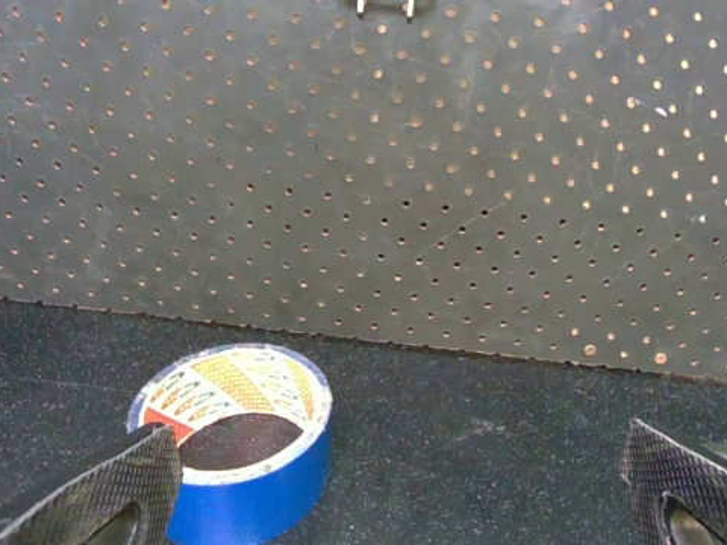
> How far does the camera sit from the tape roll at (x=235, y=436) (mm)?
284
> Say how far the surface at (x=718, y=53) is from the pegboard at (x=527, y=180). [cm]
12.9
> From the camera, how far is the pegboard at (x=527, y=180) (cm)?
31.0
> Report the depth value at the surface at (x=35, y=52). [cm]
32.1
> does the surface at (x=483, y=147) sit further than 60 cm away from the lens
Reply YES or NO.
NO
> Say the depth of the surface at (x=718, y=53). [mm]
274
